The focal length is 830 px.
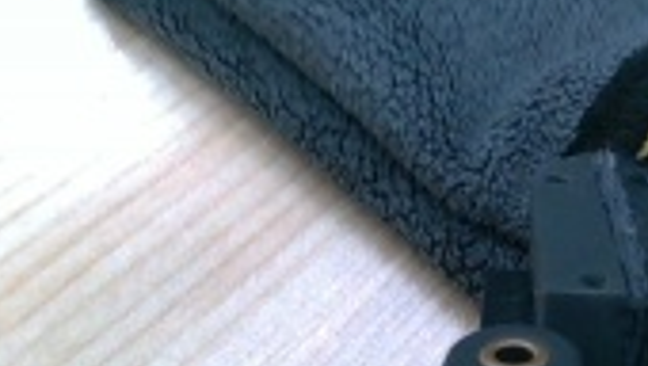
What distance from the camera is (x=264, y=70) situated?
0.143m

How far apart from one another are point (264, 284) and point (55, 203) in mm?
39

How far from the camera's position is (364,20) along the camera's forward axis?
122mm

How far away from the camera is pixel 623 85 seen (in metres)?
0.108

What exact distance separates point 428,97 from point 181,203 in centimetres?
5.0

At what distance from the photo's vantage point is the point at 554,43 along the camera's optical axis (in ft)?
0.387

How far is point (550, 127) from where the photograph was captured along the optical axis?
0.344ft

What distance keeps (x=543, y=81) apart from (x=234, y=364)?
0.060 m

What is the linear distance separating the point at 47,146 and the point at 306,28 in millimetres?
56

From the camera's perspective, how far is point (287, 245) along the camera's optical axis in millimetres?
135

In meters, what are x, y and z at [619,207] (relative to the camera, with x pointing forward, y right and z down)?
(0.087, 0.032, 0.003)

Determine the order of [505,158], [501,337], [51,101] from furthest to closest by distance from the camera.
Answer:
[51,101]
[505,158]
[501,337]

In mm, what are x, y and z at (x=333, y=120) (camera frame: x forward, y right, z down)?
(137, 2, -10)

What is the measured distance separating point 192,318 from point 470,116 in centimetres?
5.3

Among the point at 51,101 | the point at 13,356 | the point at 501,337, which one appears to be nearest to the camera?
the point at 501,337

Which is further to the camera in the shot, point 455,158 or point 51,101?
point 51,101

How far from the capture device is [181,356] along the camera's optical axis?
0.417 ft

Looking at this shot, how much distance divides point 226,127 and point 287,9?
0.029 meters

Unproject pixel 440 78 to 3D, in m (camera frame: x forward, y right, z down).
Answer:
(0.114, 0.016, -0.015)

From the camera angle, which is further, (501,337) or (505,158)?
(505,158)

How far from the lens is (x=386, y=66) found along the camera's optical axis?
0.116 meters

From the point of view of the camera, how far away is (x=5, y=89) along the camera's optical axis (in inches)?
6.40

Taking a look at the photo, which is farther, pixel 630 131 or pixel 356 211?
pixel 356 211
